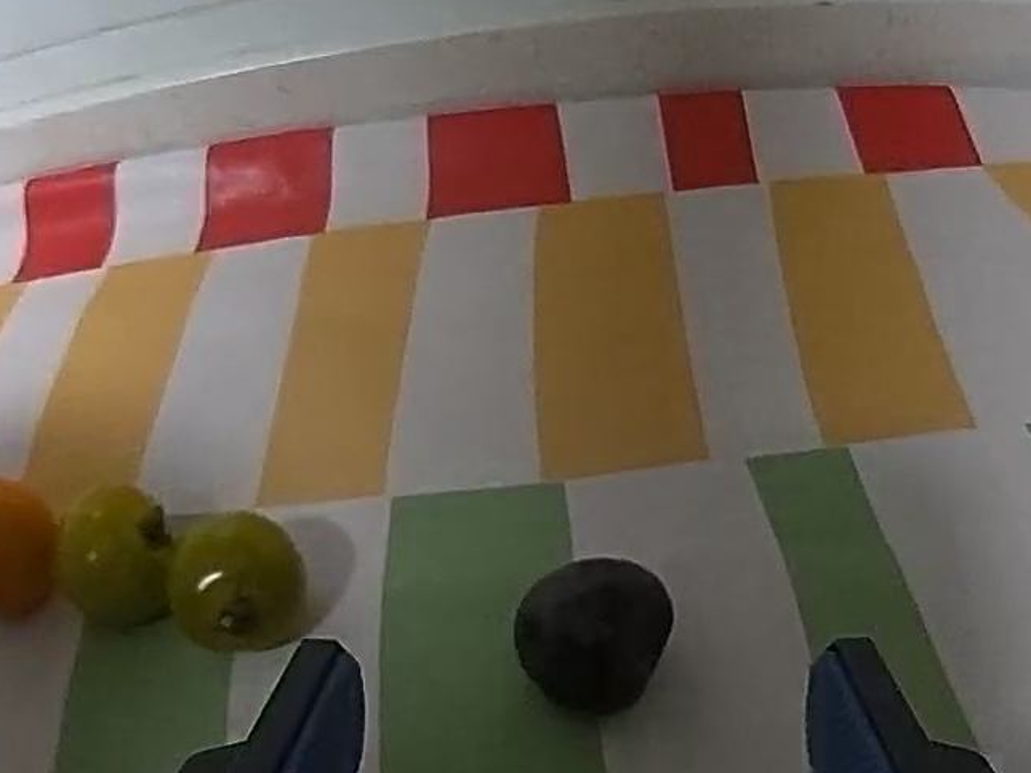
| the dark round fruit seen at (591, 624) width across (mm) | 26 |
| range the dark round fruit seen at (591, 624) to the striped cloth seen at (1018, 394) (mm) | 127 |
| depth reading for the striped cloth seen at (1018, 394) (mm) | 225 |
